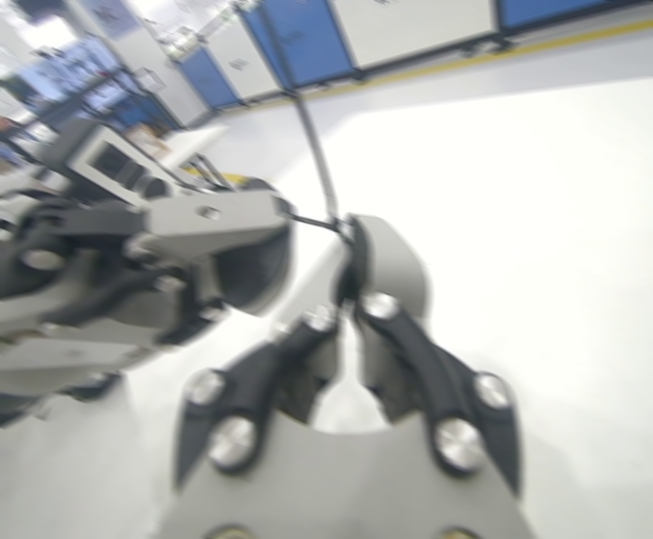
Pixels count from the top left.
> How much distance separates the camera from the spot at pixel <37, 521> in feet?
4.4 feet.
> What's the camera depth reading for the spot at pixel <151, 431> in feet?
1.0 feet.
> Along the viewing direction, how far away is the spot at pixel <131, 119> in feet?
10.2 feet.
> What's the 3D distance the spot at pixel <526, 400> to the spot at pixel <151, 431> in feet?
1.0 feet.
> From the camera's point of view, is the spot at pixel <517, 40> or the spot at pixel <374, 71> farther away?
The spot at pixel <374, 71>.
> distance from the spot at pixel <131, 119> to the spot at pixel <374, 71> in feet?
8.3 feet.
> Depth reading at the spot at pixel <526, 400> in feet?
0.6 feet.
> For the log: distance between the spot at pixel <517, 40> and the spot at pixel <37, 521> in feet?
11.0 feet.
